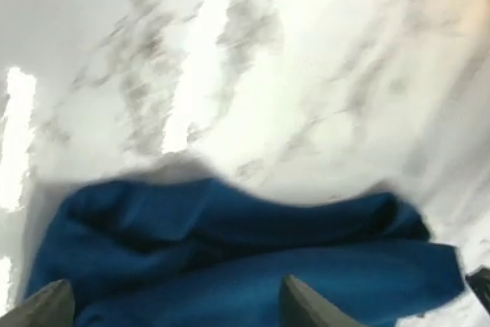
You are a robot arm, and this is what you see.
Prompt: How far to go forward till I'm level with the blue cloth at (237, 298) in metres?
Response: Estimated 0.028 metres.

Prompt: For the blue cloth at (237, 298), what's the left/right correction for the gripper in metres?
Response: Approximately 0.025 metres to the right.

